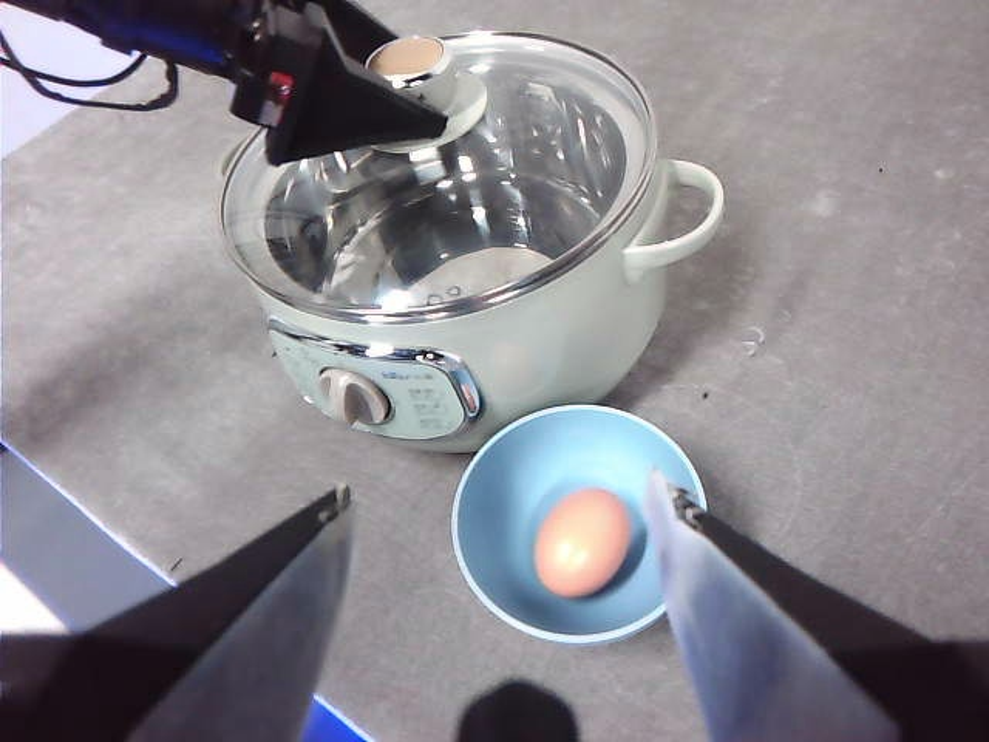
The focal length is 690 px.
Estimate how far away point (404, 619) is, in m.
0.368
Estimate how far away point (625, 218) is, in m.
0.333
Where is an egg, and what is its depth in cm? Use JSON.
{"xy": [584, 534], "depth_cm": 33.9}
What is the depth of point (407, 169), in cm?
45.5
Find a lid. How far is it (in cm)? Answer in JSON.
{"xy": [421, 231], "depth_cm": 47.9}
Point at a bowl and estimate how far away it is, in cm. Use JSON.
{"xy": [553, 452], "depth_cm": 37.9}
